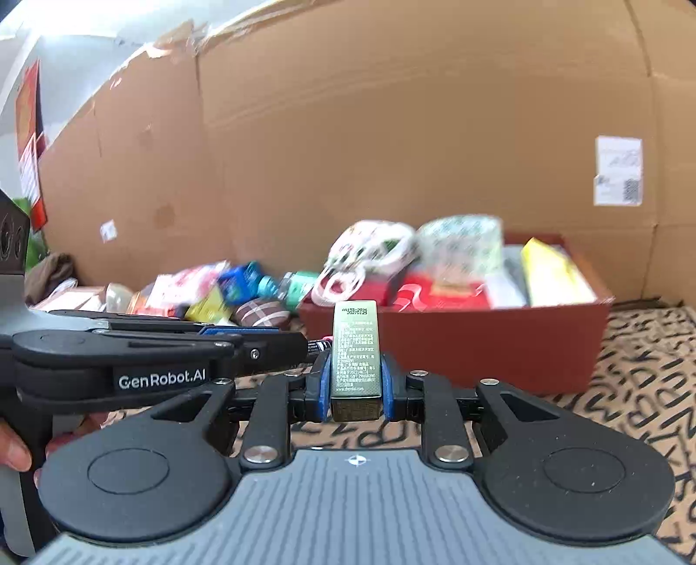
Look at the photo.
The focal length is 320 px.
- What is the depth value of the surface at <498, 377>? [m] Answer in JSON.
- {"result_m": 0.270}
- Nearer to camera: the surface at <242, 149>, or the surface at <584, 234>? Answer in JSON.
- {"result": "surface at <584, 234>"}
- How far is it from the surface at <584, 234> over to the surface at <166, 192>? [m] Answer in JSON.
- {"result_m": 0.700}
- Any idea how far the surface at <454, 129> is from the surface at <536, 198>? [m] Answer in JSON.
- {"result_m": 0.135}
- How far back from the lens is the surface at <445, 8>? [m] Answer in JSON.
- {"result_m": 0.285}
- In this picture, how far from the camera is the surface at <454, 129>? [m] Answer in JSON.
- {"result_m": 0.355}
- Assess if the surface at <166, 192> is at a larger distance from the camera than the surface at <536, 198>. Answer in JSON.
- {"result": true}
